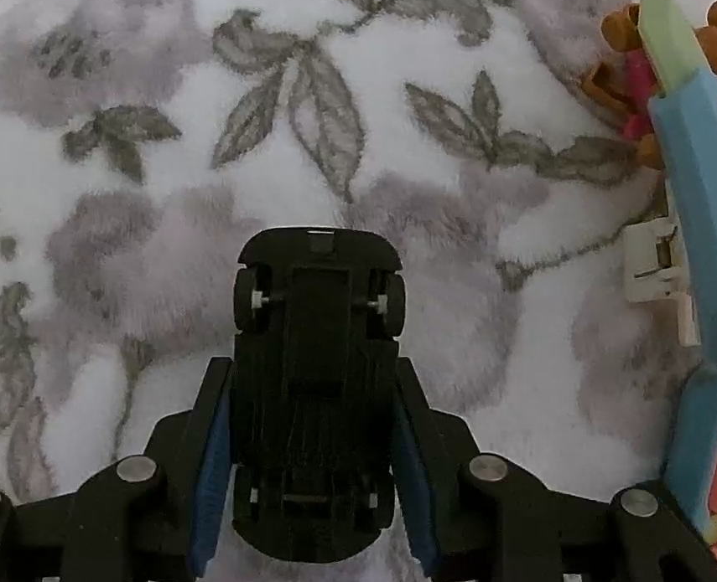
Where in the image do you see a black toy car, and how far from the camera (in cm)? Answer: (316,328), 10.2 centimetres
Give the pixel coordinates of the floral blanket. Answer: (56,43)
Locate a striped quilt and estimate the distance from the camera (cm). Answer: Can't see any striped quilt
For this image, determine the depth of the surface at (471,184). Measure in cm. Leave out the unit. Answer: 13.7
